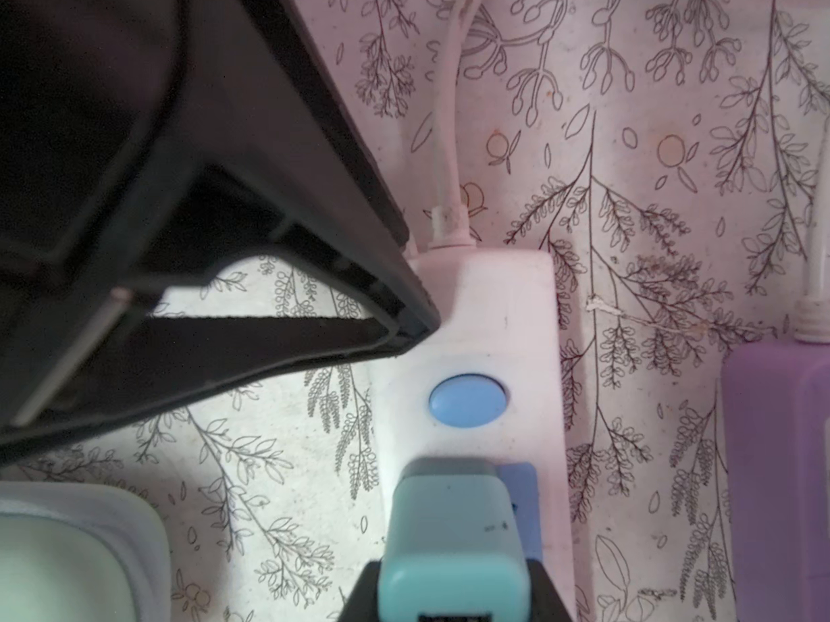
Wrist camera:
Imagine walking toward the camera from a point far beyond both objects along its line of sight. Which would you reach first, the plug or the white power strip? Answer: The white power strip.
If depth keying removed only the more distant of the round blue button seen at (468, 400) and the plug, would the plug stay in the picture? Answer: Yes.
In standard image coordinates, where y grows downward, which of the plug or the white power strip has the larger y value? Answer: The plug.
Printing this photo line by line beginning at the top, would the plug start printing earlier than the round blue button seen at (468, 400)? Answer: No.
